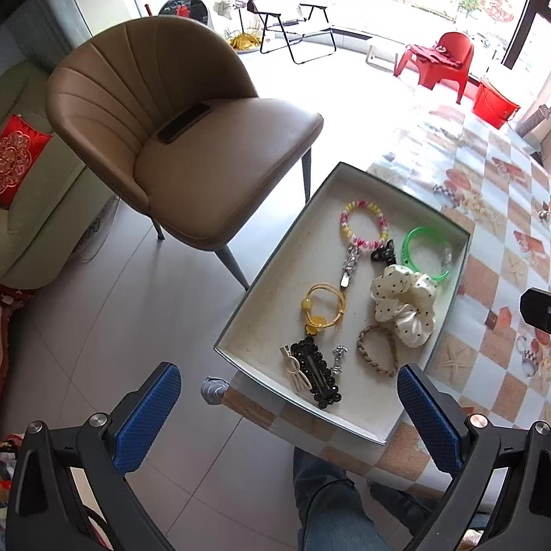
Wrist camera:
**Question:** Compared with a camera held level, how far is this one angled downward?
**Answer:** 70 deg

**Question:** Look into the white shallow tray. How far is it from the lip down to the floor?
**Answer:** 2 centimeters

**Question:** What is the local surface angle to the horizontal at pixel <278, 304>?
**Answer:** 2 deg

